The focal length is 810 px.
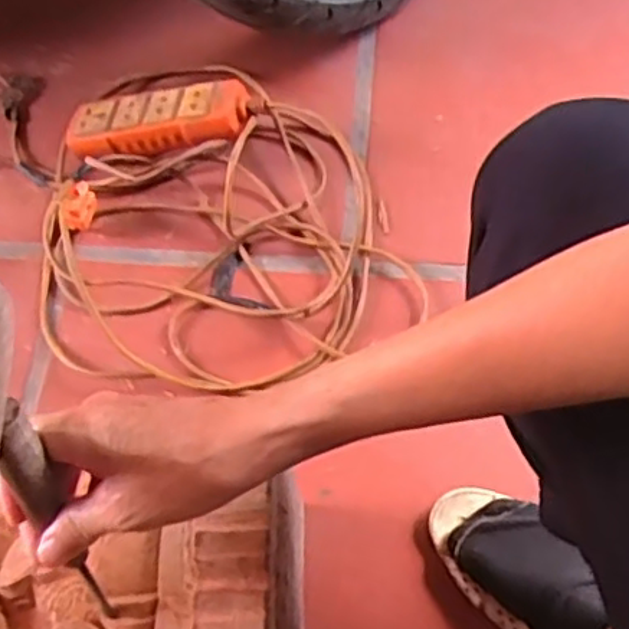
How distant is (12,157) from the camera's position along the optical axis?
2.810 ft

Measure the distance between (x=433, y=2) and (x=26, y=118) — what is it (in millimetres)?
486

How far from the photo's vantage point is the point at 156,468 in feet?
1.121

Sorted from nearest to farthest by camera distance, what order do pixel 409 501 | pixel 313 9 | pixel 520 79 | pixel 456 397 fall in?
pixel 456 397
pixel 409 501
pixel 313 9
pixel 520 79

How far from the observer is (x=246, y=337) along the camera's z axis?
0.752 meters

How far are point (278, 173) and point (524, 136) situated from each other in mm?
468

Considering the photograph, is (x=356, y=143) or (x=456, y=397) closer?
(x=456, y=397)

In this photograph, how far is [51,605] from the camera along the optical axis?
1.487 feet

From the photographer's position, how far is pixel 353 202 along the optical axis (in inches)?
31.66

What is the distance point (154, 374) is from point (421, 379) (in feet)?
1.389

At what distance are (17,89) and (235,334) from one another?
0.398 metres

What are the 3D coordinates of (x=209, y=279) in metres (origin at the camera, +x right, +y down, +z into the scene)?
(-0.102, -0.033, 0.780)

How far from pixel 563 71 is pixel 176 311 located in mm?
499

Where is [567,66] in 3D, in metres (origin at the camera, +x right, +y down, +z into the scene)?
(0.276, -0.269, 0.902)

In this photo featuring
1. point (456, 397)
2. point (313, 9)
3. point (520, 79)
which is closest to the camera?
point (456, 397)

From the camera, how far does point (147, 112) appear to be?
2.630ft

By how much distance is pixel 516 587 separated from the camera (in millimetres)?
602

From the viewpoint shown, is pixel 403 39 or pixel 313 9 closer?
pixel 313 9

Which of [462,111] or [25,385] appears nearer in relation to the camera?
[25,385]

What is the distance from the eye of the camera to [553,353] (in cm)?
32.5

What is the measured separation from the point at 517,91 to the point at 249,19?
0.300 meters

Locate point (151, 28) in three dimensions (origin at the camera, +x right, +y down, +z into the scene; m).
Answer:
(-0.184, -0.322, 0.914)

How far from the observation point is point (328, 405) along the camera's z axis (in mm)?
342
